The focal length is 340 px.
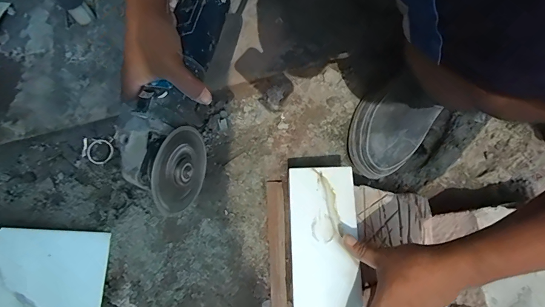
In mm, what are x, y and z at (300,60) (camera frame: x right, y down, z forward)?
(47, -153, 562)

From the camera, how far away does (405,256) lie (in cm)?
36.0

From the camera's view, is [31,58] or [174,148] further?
[31,58]

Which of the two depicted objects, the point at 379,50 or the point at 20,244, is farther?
the point at 379,50

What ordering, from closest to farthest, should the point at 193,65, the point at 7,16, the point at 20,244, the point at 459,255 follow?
the point at 459,255 → the point at 193,65 → the point at 20,244 → the point at 7,16

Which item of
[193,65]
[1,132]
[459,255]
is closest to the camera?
[459,255]

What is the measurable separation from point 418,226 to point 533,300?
164 mm

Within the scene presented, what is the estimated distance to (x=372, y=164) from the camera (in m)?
0.518

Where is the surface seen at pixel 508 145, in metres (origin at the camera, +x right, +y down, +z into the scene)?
(0.407, -0.013, 0.586)

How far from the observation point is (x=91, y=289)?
495mm

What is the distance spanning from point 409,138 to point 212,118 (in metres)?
0.315

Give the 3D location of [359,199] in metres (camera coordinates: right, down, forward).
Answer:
(0.123, 0.065, 0.481)

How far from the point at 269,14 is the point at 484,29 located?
1.540 feet

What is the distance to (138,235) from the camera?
0.498 metres

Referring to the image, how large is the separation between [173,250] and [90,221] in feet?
0.459

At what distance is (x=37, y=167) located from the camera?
57.4 cm

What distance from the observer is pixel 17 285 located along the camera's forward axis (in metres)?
0.468

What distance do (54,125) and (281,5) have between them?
429 mm

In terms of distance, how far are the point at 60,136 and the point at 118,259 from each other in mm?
242

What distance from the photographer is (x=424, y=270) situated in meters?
0.335

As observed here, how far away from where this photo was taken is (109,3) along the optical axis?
628mm

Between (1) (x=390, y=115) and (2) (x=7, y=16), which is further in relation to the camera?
(2) (x=7, y=16)

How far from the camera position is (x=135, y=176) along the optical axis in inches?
13.59
